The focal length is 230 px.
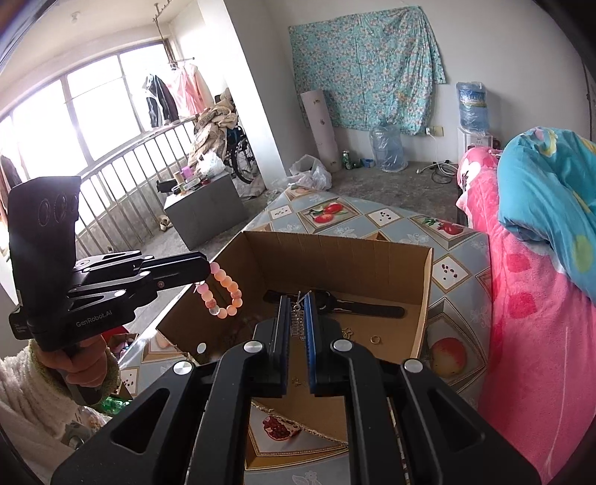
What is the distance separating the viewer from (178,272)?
147 mm

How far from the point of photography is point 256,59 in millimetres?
1396

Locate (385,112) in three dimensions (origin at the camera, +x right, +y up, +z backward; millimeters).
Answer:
(792, 1171, -1647)

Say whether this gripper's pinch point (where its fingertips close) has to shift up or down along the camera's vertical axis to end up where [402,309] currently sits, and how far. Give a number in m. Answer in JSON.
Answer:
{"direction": "down", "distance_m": 0.056}

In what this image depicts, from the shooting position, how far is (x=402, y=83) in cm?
138.7

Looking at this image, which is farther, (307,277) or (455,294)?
(307,277)

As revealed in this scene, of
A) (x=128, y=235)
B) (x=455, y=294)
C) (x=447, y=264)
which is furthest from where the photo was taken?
(x=128, y=235)

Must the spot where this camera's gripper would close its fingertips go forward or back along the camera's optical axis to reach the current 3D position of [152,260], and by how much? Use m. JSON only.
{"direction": "forward", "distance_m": 0.024}

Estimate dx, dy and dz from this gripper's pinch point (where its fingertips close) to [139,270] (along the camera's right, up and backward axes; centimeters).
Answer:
(-11.9, 1.9, -1.5)

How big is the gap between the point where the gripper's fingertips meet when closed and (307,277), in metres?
0.255

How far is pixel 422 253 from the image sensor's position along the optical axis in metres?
0.244

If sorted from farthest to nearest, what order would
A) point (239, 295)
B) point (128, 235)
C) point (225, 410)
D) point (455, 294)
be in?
point (128, 235) → point (455, 294) → point (239, 295) → point (225, 410)

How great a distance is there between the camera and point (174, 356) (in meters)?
0.348

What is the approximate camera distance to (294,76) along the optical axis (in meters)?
1.775

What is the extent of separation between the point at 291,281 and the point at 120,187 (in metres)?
2.553

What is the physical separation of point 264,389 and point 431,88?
2.111 meters

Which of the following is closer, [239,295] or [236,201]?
[239,295]

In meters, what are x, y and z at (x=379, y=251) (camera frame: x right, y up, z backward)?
(0.107, -0.006, -0.280)

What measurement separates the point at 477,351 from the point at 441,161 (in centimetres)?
202.4

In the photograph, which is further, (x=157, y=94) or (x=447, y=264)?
(x=157, y=94)

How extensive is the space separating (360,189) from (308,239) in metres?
1.497

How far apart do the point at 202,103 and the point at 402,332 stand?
107.49 inches

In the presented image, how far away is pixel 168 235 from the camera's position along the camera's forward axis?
2136 millimetres

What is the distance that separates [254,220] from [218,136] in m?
1.654

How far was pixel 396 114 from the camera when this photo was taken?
5.274 ft

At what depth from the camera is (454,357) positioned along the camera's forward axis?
21.7cm

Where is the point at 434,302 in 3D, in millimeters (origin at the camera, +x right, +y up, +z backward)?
(209, -84, -292)
